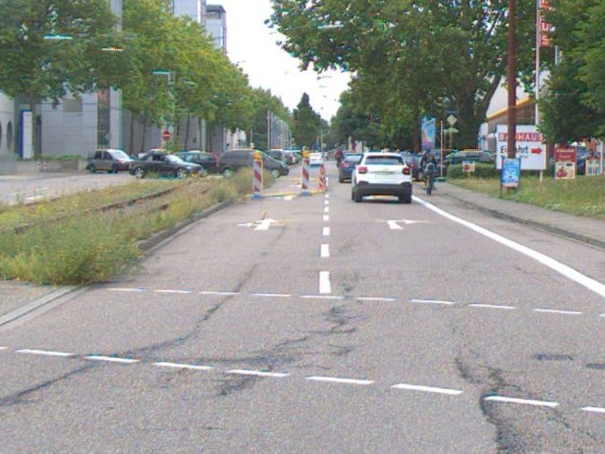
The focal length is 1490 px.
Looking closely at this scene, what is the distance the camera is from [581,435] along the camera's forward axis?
7.82 m

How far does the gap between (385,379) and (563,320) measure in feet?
12.0

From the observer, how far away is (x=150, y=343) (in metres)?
11.5

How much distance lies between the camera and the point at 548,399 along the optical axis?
8910 millimetres

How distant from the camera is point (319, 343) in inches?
452

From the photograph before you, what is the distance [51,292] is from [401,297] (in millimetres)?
3934

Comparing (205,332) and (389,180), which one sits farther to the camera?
(389,180)

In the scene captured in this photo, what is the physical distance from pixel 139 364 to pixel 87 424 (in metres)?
2.16

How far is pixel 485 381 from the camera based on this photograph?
31.5 feet

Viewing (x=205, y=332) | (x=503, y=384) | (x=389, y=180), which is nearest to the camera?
(x=503, y=384)

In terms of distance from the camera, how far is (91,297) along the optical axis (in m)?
15.5

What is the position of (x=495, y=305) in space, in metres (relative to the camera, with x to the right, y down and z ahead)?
(1.81, 0.70, 13.87)

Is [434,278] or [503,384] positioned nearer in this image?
[503,384]

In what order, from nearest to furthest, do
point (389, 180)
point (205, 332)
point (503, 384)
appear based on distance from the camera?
point (503, 384) < point (205, 332) < point (389, 180)

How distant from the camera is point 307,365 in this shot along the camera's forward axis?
33.8ft

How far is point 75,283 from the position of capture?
1724 centimetres

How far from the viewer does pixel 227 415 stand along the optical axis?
8439 millimetres

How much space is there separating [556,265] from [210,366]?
29.0 ft

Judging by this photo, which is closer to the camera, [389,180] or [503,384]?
[503,384]

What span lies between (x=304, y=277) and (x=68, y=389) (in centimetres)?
789

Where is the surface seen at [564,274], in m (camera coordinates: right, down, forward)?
(3.03, 0.54, 17.05)

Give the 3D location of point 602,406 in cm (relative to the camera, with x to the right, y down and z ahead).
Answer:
(177, 101, 868)

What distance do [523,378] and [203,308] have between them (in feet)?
16.7
